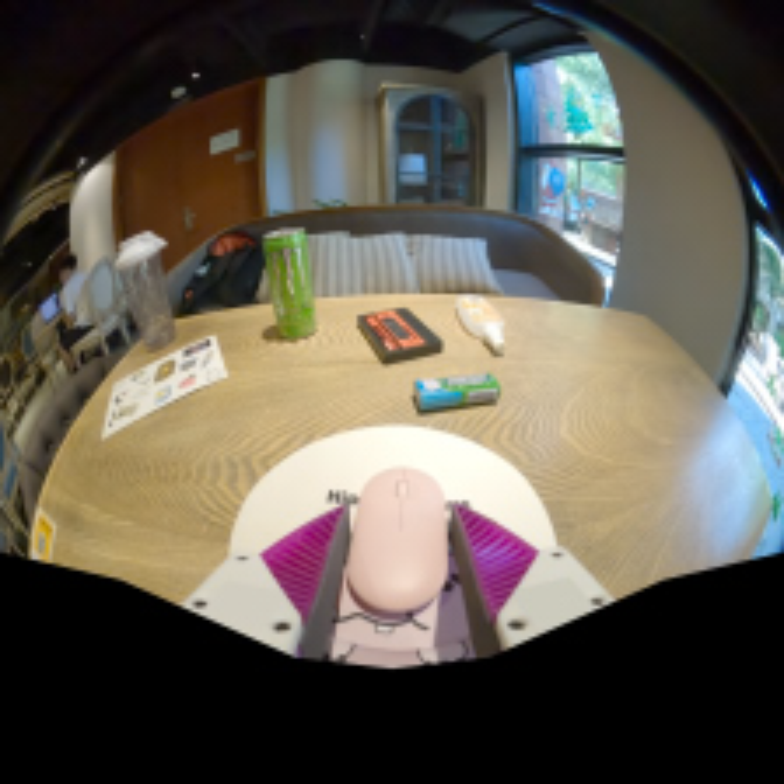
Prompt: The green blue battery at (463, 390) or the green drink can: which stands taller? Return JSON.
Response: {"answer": "green drink can"}

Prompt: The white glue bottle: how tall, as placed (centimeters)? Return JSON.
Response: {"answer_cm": 2.2}

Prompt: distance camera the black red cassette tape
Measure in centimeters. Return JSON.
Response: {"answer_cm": 38.5}

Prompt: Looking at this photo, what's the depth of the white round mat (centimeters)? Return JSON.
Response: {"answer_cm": 21.9}

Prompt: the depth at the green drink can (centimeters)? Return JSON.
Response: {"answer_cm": 35.1}

